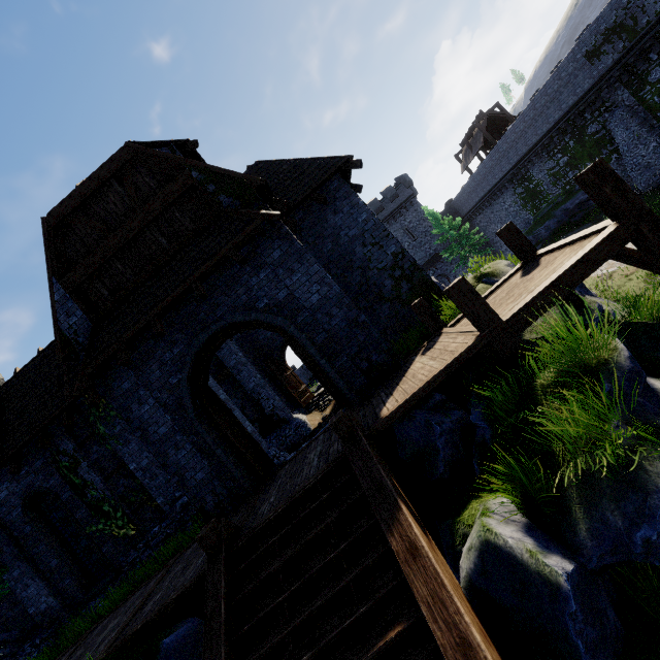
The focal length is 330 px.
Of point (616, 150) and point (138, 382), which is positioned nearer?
point (138, 382)

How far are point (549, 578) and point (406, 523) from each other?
1442 millimetres

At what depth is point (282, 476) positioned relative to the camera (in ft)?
24.8

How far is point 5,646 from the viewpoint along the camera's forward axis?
10438mm

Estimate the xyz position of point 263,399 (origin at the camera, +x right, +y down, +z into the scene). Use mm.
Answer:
(-3345, 3500, 16594)

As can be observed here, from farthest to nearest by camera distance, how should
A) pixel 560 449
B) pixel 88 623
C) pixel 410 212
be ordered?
pixel 410 212 > pixel 88 623 > pixel 560 449

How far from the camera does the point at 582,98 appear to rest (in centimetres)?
2245

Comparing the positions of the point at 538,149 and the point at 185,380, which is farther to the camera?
the point at 538,149

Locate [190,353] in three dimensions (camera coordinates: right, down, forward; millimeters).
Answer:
(-3464, 575, 8180)

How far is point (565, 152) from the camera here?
2669 centimetres

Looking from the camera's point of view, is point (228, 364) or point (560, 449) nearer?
point (560, 449)

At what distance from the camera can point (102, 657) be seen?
5.67 m

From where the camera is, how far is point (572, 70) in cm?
2169

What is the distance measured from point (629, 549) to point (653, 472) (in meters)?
0.73

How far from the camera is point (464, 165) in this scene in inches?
1487

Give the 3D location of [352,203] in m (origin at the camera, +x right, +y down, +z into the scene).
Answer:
(0.76, -4.35, 11.35)

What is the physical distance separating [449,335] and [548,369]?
2.72m

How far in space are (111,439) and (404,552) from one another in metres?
11.3

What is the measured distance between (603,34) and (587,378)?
26460 millimetres

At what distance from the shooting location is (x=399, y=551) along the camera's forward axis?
3.79 meters

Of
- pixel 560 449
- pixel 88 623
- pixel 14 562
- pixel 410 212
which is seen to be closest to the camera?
pixel 560 449

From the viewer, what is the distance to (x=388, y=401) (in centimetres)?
635

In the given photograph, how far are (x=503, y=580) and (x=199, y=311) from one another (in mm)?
7827
